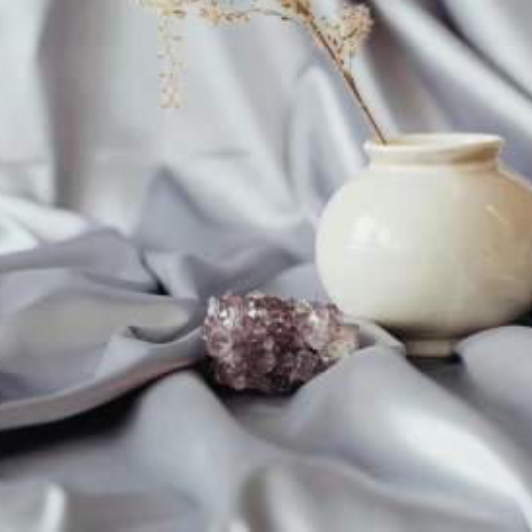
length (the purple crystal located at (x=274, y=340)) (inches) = 2
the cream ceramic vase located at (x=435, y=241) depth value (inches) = 38
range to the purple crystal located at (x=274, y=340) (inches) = 37
